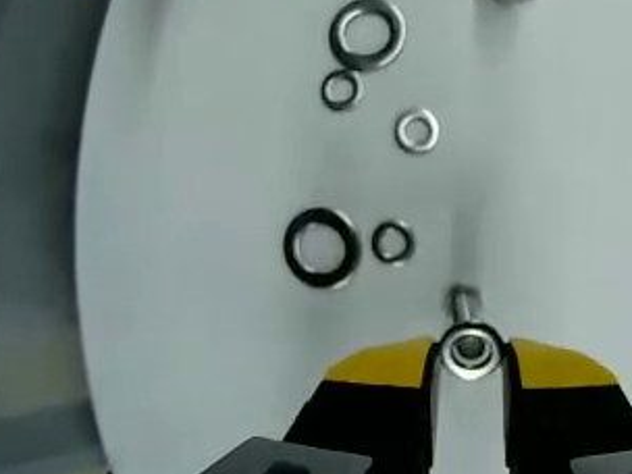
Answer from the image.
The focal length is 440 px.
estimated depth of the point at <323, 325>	20 centimetres.
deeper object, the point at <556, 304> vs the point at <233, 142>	The point at <233, 142>.
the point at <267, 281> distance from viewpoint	21 centimetres.
